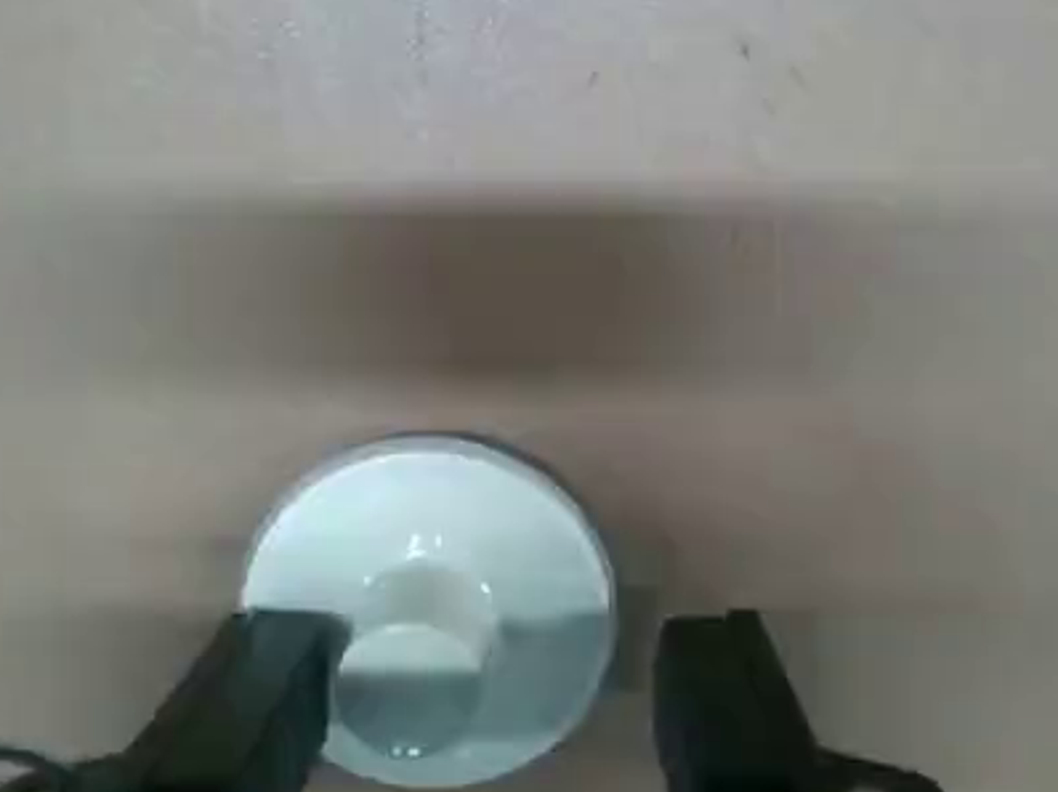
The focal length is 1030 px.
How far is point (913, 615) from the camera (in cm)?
17.4
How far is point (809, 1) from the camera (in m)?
0.16
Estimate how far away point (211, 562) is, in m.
0.17
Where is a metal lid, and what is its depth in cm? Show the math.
Location: (426, 604)
Edge pixels: (352, 451), (528, 760)
Apparent size = sqrt((528 - 352)^2 + (760 - 451)^2) = 356 px
Physical size: about 5.5 cm
Distance from the camera = focal length * physical size / apparent size = 1030 * 5.5 / 356 = 15.9 cm
